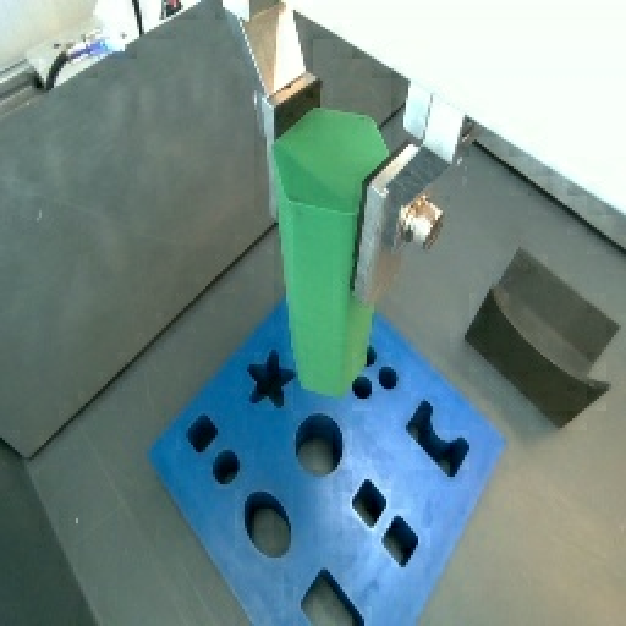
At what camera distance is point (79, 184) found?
368 millimetres

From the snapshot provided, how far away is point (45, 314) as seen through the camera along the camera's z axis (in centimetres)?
36.4

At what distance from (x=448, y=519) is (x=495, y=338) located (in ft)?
0.556

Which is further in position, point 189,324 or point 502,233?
point 502,233

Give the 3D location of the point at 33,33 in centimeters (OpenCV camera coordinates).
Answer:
(-49.9, -38.8, 69.5)

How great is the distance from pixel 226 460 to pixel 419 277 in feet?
0.943

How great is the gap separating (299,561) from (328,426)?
0.096 m

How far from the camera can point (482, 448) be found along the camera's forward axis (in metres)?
0.342

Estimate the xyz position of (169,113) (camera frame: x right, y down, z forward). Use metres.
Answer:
(-0.149, -0.167, 0.419)

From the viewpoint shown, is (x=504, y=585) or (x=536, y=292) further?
(x=536, y=292)

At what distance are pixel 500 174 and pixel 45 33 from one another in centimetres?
82.1

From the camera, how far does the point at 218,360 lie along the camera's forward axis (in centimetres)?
43.2

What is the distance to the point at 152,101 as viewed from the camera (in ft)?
1.328

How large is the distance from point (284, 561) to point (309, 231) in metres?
0.243

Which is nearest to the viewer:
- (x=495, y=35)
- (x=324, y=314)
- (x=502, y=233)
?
(x=495, y=35)

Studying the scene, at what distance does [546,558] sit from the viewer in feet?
1.153

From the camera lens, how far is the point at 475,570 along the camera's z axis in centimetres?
34.7

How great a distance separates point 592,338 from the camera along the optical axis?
0.431 meters

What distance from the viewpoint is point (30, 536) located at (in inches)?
12.90

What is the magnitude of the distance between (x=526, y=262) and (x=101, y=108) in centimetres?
48.3

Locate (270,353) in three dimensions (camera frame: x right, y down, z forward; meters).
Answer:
(-0.035, 0.028, 0.382)

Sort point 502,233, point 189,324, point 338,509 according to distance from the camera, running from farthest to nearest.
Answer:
point 502,233 → point 189,324 → point 338,509

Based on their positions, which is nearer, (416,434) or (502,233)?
(416,434)
